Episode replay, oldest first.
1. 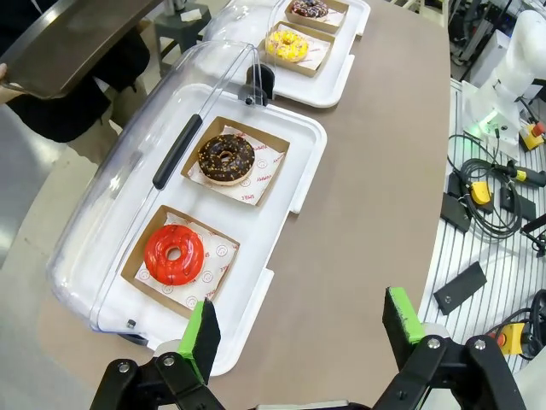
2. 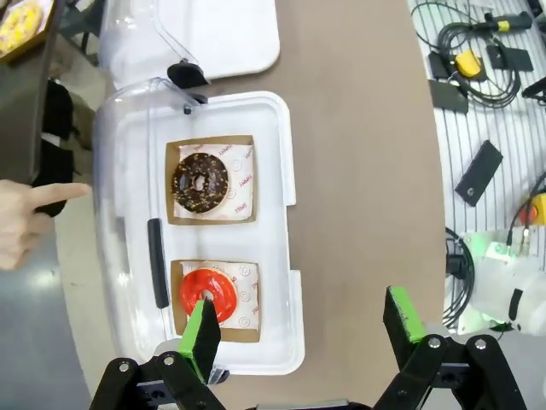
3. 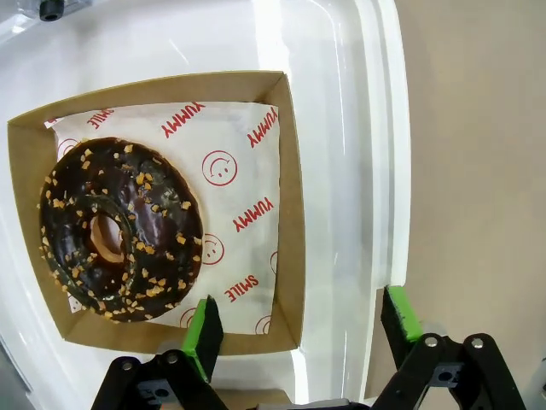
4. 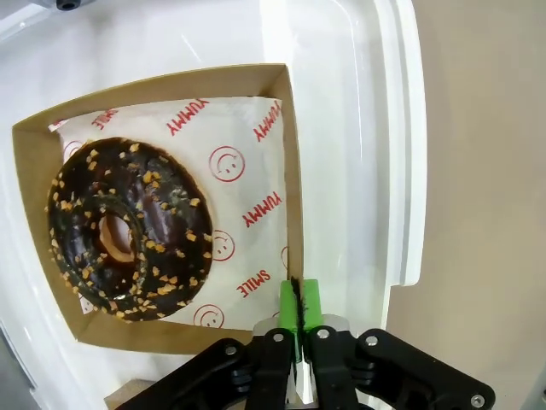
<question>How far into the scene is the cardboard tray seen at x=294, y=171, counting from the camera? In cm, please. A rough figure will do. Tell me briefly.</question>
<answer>Close to 14 centimeters.</answer>
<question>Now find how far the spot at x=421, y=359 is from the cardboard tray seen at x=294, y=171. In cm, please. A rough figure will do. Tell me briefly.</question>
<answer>9 centimeters or so.</answer>
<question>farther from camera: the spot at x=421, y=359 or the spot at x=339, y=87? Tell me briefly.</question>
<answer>The spot at x=339, y=87 is the farther one.</answer>
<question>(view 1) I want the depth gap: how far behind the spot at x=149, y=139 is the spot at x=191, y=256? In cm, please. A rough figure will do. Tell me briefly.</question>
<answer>9 centimeters, approximately.</answer>
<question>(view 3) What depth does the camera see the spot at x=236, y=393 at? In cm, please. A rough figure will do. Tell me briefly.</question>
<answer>It's 19 centimeters away.</answer>
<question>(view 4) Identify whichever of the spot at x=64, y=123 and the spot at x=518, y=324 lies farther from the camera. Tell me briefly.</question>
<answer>The spot at x=518, y=324 sits farther back.</answer>
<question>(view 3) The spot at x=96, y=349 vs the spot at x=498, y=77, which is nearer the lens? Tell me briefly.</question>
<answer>Should be the spot at x=498, y=77.</answer>
